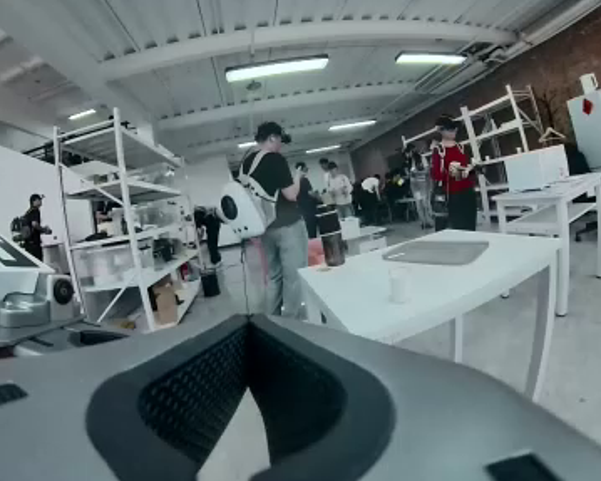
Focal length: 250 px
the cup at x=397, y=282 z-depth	0.63 m
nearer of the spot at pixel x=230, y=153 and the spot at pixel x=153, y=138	The spot at pixel x=153, y=138
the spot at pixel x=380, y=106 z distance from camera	5.04 m
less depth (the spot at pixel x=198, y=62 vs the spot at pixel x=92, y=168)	The spot at pixel x=198, y=62
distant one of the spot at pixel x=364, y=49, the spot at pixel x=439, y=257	The spot at pixel x=364, y=49
